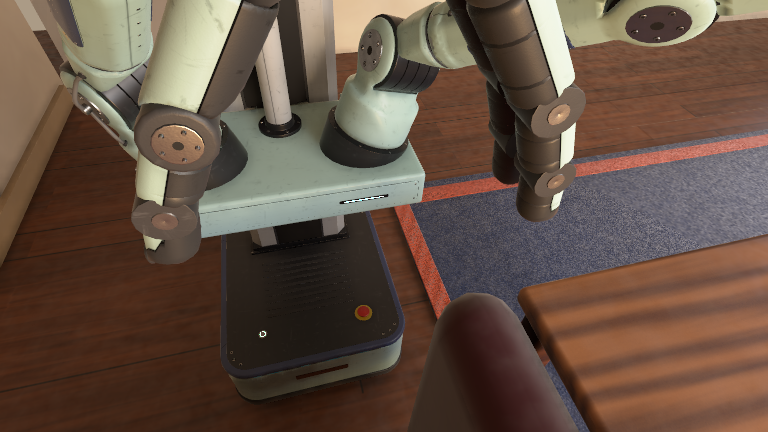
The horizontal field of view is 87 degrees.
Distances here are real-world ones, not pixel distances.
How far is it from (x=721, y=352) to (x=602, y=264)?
1150mm

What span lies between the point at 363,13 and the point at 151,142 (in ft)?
9.011

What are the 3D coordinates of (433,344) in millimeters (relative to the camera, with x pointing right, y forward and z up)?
(71, 589, -185)

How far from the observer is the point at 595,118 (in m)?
2.303

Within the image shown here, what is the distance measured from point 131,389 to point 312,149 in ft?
3.187

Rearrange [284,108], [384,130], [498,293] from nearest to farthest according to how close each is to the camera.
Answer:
1. [384,130]
2. [284,108]
3. [498,293]

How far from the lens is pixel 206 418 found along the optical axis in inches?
45.89

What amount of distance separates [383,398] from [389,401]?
0.020 metres

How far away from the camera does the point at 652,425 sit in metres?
0.440

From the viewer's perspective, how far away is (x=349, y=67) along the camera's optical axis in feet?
8.531

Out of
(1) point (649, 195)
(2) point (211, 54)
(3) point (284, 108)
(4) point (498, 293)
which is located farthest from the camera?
(1) point (649, 195)

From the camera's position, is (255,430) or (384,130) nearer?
(384,130)

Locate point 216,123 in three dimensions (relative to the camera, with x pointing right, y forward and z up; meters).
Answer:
(-0.059, 0.144, 0.033)

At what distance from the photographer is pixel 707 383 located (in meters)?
0.473

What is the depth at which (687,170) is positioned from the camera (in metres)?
1.980

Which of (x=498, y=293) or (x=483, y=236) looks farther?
(x=483, y=236)

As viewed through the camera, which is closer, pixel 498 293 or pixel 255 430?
pixel 255 430

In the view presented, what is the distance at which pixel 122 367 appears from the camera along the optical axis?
1.255 meters

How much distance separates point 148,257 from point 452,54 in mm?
518

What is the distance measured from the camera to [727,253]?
609 millimetres

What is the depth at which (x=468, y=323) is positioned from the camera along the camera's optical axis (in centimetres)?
52.2

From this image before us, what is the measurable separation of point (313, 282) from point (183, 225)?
1038 millimetres

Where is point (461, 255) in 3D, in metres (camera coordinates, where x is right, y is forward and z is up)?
(0.298, 1.573, -0.152)
